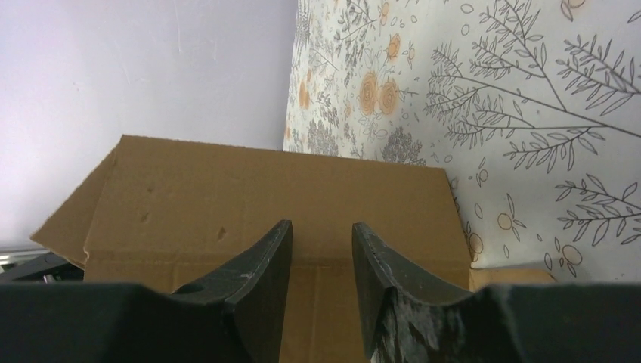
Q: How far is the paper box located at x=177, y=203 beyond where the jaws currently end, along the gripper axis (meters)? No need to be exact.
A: Approximately 0.01 meters.
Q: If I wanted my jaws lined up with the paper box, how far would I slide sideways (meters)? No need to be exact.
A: Close to 0.07 meters left.
